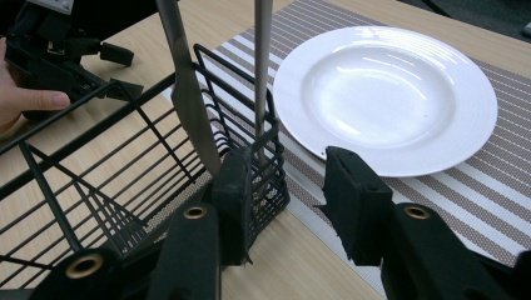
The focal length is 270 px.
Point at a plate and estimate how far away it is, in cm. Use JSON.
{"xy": [387, 94], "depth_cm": 30.4}
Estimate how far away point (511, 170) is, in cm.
24.6
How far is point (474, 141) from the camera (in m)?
0.228
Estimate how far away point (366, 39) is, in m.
0.326
